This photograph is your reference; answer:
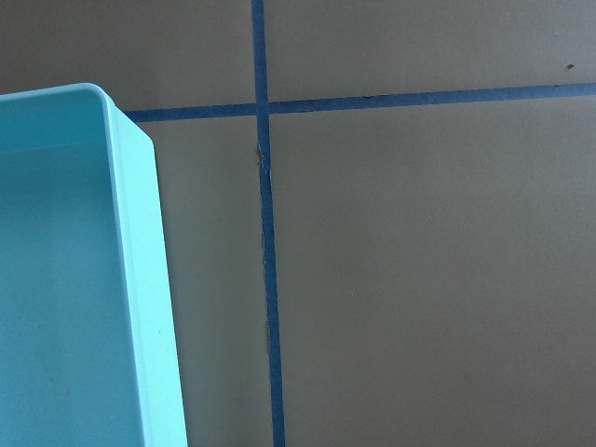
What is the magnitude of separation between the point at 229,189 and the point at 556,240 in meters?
0.277

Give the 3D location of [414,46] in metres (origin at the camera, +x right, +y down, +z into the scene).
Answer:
(0.097, -0.148, 0.362)

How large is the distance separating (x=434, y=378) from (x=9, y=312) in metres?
0.361

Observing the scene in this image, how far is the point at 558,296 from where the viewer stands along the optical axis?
1.174ft

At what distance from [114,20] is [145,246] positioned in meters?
0.205

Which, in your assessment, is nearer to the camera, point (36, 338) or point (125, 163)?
point (125, 163)

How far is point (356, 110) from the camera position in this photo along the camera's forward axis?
0.363 metres

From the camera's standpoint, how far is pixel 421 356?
1.181ft

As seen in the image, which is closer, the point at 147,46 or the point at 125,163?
the point at 125,163

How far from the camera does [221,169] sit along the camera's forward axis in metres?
0.365

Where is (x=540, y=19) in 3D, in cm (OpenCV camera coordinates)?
(20.3, -17.1, 36.0)

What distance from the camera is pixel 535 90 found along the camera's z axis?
0.360m

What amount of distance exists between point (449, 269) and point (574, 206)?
11.6 centimetres

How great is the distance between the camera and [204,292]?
0.365 m

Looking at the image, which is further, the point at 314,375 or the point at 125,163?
the point at 314,375

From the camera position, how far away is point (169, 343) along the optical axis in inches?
13.64

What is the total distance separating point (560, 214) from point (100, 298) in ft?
1.280

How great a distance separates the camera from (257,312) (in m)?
0.364

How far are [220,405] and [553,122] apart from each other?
0.367 metres

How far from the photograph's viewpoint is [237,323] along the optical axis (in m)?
0.364

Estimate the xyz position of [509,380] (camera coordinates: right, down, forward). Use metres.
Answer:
(0.175, 0.132, 0.358)
